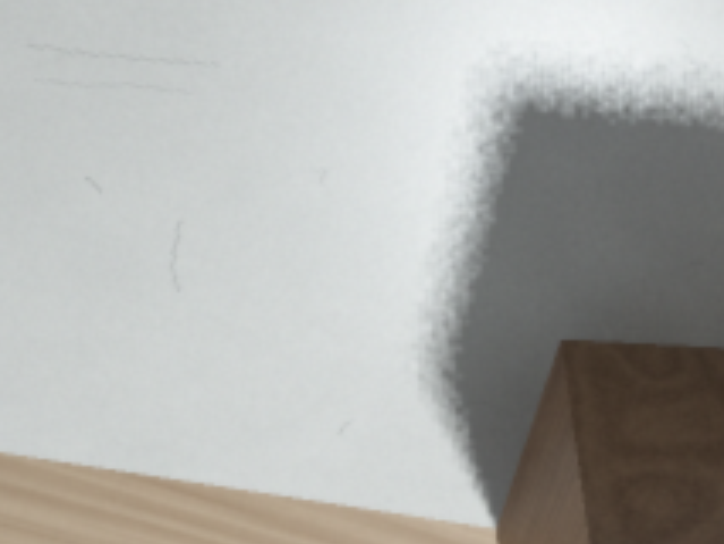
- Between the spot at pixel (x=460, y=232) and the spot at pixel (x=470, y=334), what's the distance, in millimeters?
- 24 mm
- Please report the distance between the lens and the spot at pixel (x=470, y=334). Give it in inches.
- 8.1 in
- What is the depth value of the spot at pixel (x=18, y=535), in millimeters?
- 250 mm
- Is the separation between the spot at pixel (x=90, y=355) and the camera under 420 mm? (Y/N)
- Y
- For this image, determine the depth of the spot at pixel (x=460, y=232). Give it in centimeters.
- 18.8 cm
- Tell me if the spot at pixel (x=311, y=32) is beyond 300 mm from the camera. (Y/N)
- N
